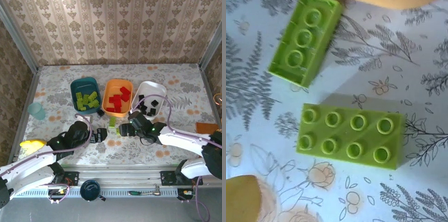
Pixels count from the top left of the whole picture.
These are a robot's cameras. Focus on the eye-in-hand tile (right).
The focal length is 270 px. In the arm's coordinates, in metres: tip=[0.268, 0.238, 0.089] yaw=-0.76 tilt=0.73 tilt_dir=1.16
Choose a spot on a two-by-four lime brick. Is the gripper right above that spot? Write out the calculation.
Two-by-four lime brick: at (351, 135)
Going straight down, the gripper lands at: (404, 171)
Gap right in the picture ≈ -0.026 m
Gap up in the picture ≈ 0.022 m
Picture right, in the arm's axes = (cos(yaw), sin(yaw)) = (cos(-0.76), sin(-0.76)) = (0.725, -0.689)
Picture up, in the arm's axes = (-sin(yaw), cos(yaw)) = (0.689, 0.725)
Move = gap right × picture right + gap up × picture up = -0.026 × (0.725, -0.689) + 0.022 × (0.689, 0.725) = (-0.004, 0.034) m
New position = tip + move = (0.268, 0.238) + (-0.004, 0.034) = (0.264, 0.272) m
Length of the move = √((-0.004)² + 0.034²) = 0.034 m
Lined up (within 0.02 m)? 0.034 ≥ 0.02, so no
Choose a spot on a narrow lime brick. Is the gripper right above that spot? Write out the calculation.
Narrow lime brick: at (304, 38)
Going straight down, the gripper lands at: (404, 171)
Gap right in the picture ≈ -0.065 m
Gap up in the picture ≈ 0.091 m
Picture right, in the arm's axes = (cos(yaw), sin(yaw)) = (cos(-0.76), sin(-0.76)) = (0.725, -0.689)
Picture up, in the arm's axes = (-sin(yaw), cos(yaw)) = (0.689, 0.725)
Move = gap right × picture right + gap up × picture up = -0.065 × (0.725, -0.689) + 0.091 × (0.689, 0.725) = (0.016, 0.111) m
New position = tip + move = (0.268, 0.238) + (0.016, 0.111) = (0.284, 0.349) m
Length of the move = √(0.016² + 0.111²) = 0.112 m
Lined up (within 0.02 m)? 0.112 ≥ 0.02, so no
